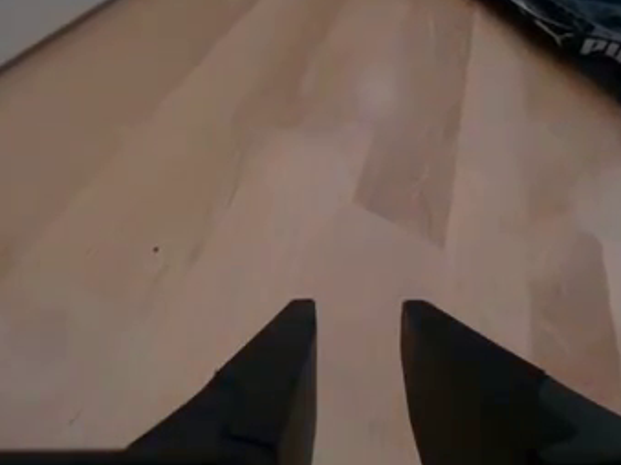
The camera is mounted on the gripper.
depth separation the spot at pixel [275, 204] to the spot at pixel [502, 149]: 4.0 inches.
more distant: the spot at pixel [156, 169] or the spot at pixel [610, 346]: The spot at pixel [610, 346].
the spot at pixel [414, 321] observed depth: 3.9 inches.
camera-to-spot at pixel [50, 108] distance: 8.2 inches.
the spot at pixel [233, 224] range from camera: 8.2 inches.
